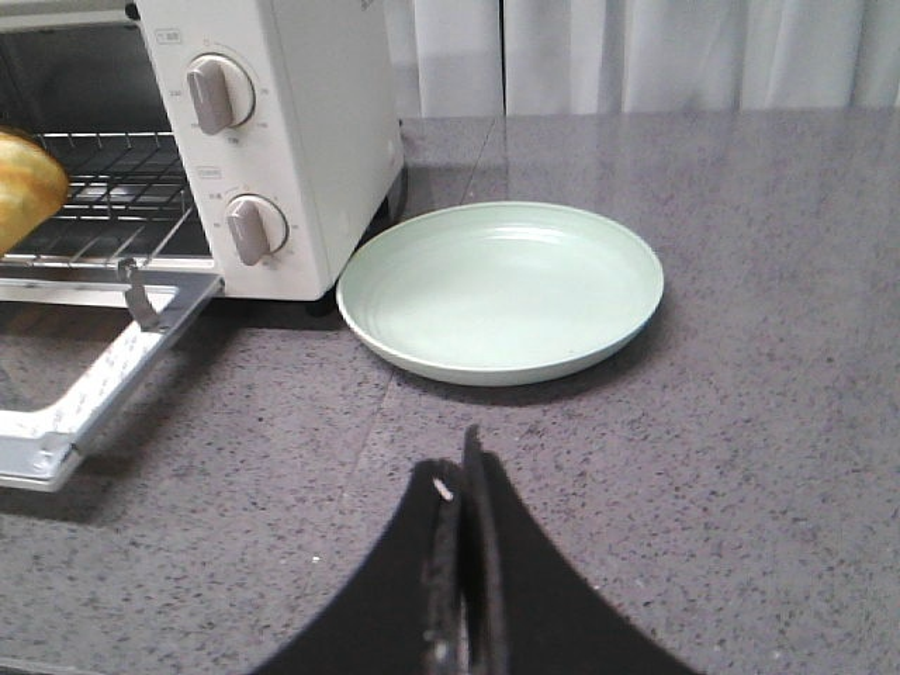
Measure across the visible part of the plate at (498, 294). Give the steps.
Physical size ≈ 18.7 cm
Opposite edges: (338, 293), (661, 293)
Apparent size = 661 − 338 = 323 px
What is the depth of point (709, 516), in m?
0.296
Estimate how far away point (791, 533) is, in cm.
28.5
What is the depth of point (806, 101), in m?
0.685
